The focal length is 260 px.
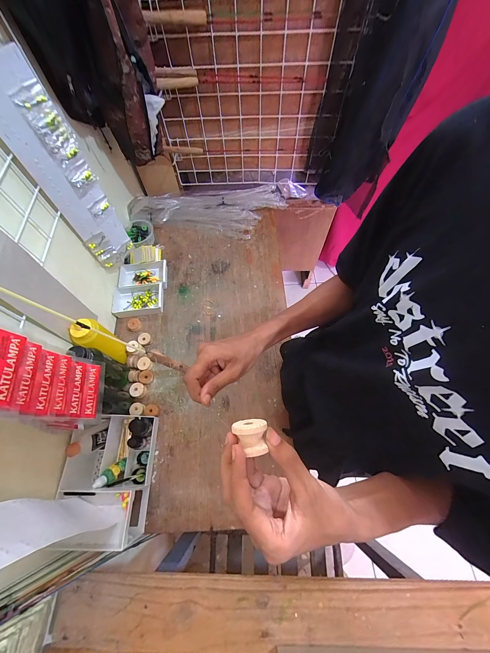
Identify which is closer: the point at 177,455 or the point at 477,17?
the point at 177,455

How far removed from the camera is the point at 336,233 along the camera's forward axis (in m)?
1.35

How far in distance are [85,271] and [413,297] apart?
719 mm

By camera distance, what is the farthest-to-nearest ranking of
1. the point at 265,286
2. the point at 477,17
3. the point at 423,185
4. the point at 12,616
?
the point at 477,17 > the point at 265,286 > the point at 12,616 > the point at 423,185

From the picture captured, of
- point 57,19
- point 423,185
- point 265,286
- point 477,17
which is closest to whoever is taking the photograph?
point 423,185

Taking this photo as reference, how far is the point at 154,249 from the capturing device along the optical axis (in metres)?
0.82

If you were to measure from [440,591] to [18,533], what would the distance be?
62.8 cm

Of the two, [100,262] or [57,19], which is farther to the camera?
[100,262]

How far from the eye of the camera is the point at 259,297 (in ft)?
2.52

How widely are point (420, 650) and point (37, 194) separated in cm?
99.4

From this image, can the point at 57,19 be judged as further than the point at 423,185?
Yes

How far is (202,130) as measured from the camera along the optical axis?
2.696 ft

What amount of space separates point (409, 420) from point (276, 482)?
0.499ft

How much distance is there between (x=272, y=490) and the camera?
25.5cm

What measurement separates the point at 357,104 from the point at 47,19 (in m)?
0.67

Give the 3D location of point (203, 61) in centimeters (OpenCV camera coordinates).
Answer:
(-10.9, -68.8, 67.0)

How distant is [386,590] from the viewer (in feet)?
1.40

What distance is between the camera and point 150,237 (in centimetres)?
81.4

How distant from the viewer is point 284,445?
8.96 inches

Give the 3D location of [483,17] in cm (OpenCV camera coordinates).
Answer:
(80.2, -104.1, 86.7)

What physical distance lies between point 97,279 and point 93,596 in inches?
26.08

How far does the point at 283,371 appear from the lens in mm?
605

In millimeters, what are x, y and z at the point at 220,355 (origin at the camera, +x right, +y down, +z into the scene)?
(-34, 39, 347)
